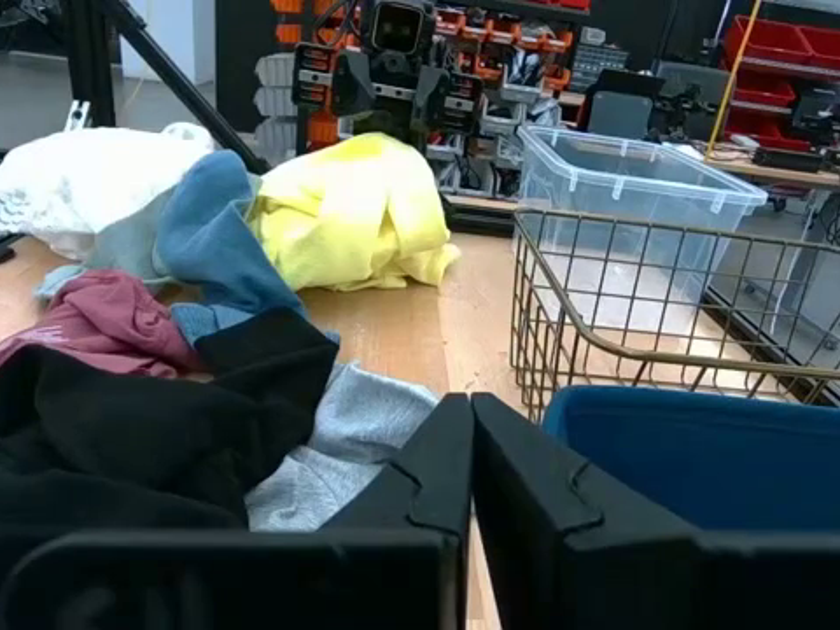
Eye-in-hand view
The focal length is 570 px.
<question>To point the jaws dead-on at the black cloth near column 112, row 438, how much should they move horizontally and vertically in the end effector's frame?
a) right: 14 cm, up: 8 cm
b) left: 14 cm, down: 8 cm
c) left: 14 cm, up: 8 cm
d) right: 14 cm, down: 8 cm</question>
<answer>b)</answer>
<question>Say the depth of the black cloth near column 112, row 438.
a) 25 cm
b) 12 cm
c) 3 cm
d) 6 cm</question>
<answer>a)</answer>
